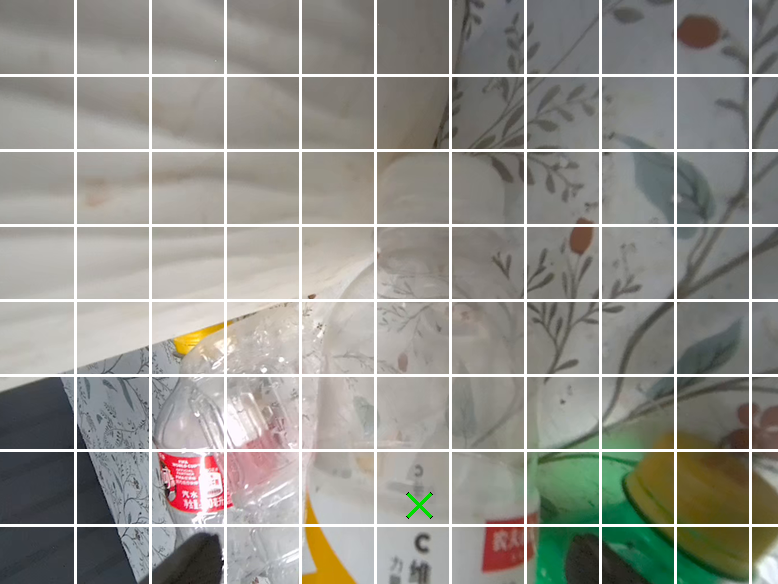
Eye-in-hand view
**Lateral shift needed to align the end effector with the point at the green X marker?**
Roughly 0.006 m right.

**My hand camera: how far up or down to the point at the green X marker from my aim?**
Nudge it 0.017 m up.

